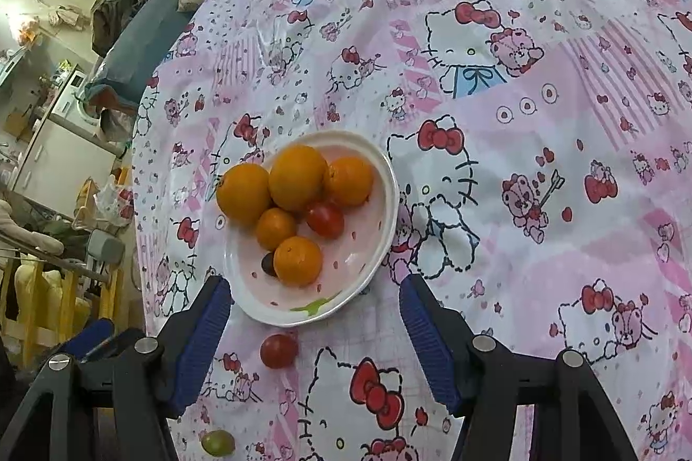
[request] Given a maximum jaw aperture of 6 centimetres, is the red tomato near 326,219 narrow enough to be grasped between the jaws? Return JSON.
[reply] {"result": true}
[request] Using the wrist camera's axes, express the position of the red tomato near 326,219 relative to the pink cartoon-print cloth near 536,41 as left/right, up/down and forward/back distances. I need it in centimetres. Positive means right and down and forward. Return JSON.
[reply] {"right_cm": -18.5, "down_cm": 15.7, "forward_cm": 7.3}
